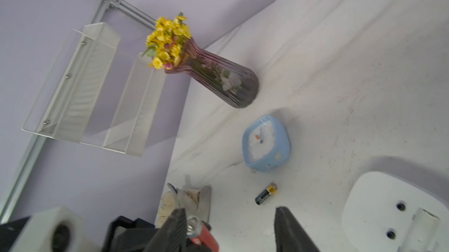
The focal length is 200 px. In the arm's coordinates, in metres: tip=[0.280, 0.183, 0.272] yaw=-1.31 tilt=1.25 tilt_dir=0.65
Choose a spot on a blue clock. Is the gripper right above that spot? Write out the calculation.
Blue clock: at (265, 143)
Where the gripper would land: (383, 238)
Offset right in the image ~ -0.140 m
Offset up in the image ~ 0.152 m
Image right, in the arm's axes = (cos(yaw), sin(yaw)) = (cos(-1.31), sin(-1.31)) = (0.258, -0.966)
Image up, in the arm's axes = (-sin(yaw), cos(yaw)) = (0.966, 0.258)
Move = offset right * image right + offset up * image up = -0.140 * (0.258, -0.966) + 0.152 * (0.966, 0.258) = (0.111, 0.174) m
Target = tip + move = (0.280, 0.183) + (0.111, 0.174) = (0.391, 0.357) m
Length of the move = sqrt(0.111**2 + 0.174**2) = 0.206 m
Lined up (within 0.02 m)? 0.206 >= 0.02, so no
